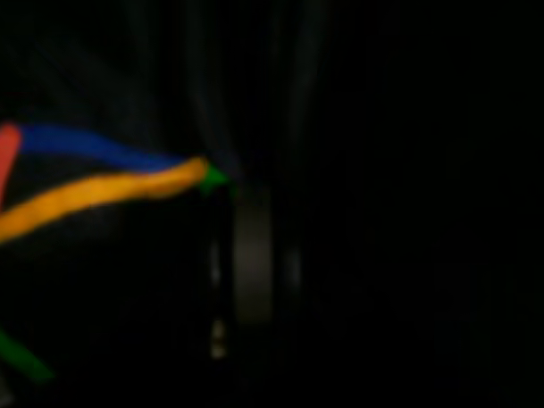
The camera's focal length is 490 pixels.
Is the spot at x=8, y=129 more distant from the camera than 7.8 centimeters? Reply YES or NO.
YES
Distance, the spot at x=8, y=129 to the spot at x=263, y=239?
distance from the spot at x=8, y=129 to the spot at x=263, y=239 is roughly 9.5 centimeters
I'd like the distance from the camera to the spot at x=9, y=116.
The depth of the spot at x=9, y=116 is 14.2 centimeters.
